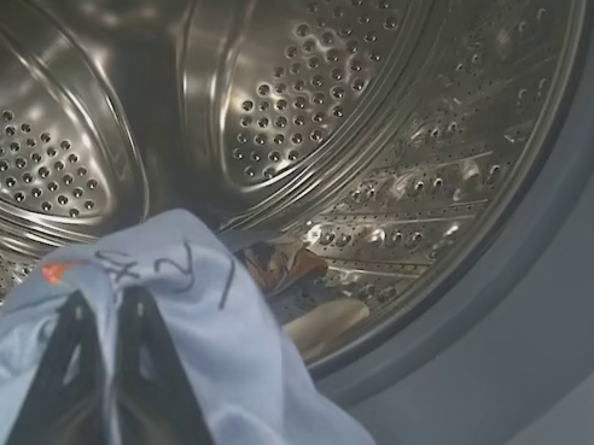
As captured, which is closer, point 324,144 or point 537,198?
point 537,198

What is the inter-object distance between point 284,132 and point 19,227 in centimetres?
24.8

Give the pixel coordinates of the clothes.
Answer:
(285, 428)

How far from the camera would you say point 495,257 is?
0.781 ft

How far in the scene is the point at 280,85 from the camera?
486 mm

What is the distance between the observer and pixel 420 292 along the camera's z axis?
0.267m

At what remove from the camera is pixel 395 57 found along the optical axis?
0.497 m

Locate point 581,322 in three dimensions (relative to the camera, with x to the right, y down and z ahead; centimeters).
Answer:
(7.9, 2.9, 19.7)

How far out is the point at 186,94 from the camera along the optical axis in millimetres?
451

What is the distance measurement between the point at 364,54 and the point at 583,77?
0.306 metres

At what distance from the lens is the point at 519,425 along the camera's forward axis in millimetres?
202

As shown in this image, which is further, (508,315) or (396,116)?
(396,116)

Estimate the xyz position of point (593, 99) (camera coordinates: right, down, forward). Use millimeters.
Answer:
(83, -36, 195)

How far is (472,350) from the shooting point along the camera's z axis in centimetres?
23.1

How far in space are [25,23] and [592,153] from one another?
0.354 metres

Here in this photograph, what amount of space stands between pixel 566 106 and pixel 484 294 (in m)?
0.070

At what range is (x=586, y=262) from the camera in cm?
20.0
